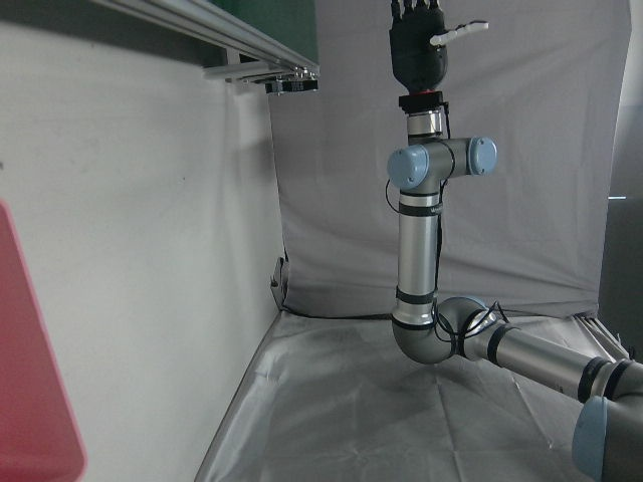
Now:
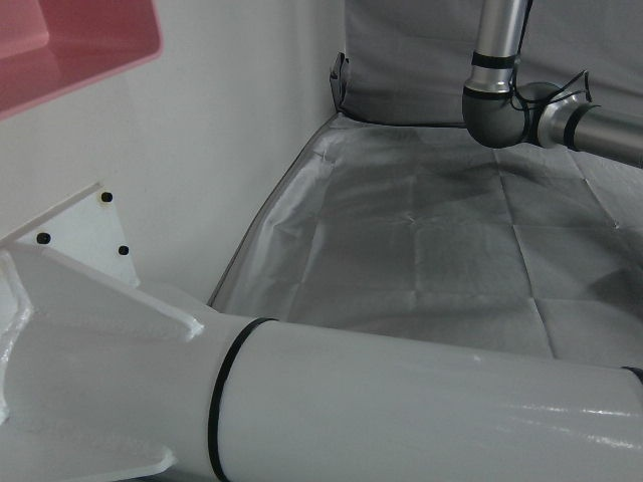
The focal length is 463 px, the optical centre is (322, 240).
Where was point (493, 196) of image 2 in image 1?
[433, 413]
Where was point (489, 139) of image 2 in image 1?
[422, 359]
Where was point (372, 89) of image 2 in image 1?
[312, 285]
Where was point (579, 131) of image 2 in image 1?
[500, 351]
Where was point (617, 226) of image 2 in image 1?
[550, 445]
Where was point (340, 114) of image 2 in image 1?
[283, 314]
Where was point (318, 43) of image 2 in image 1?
[257, 263]
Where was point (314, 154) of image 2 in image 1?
[258, 375]
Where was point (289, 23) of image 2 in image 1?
[227, 266]
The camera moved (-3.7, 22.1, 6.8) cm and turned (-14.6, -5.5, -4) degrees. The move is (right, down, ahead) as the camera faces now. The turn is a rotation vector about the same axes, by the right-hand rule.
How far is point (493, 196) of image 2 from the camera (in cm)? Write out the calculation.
In image 1: (433, 413)
Lens distortion: small
With the camera's turn undone = (433, 413) rotated by (14.6, 5.5, 4) degrees = (465, 299)
Disparity in y = 299 - 196 = 103 px
Pixels from centre = 299 - 240 = 59 px
Depth = (focal length * move down - pixels from centre * move ahead) / disparity = (463 * 22.1 - 59 * 6.8) / 103 = (10232.3 - 401.2) / 103 = 9831.1 / 103 = 95.4 cm
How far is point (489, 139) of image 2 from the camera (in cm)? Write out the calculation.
In image 1: (422, 359)
Lens distortion: small
With the camera's turn undone = (422, 359) rotated by (14.6, 5.5, 4) degrees = (461, 248)
Disparity in y = 248 - 139 = 109 px
Pixels from centre = 248 - 240 = 8 px
Depth = (focal length * move down - pixels from centre * move ahead) / disparity = (463 * 22.1 - 8 * 6.8) / 109 = (10232.3 - 54.4) / 109 = 10177.9 / 109 = 93.4 cm
